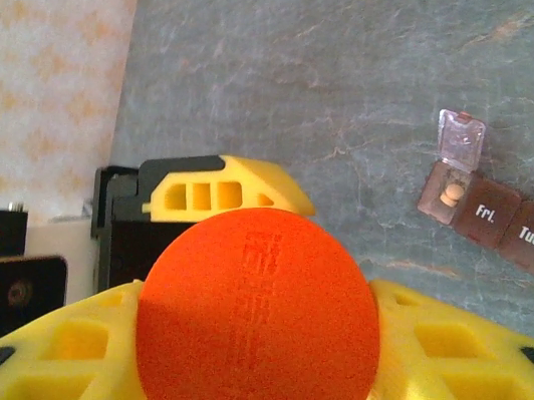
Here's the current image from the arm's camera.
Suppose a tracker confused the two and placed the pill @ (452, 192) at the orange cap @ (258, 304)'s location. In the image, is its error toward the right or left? left
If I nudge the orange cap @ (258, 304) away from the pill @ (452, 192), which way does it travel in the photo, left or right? left
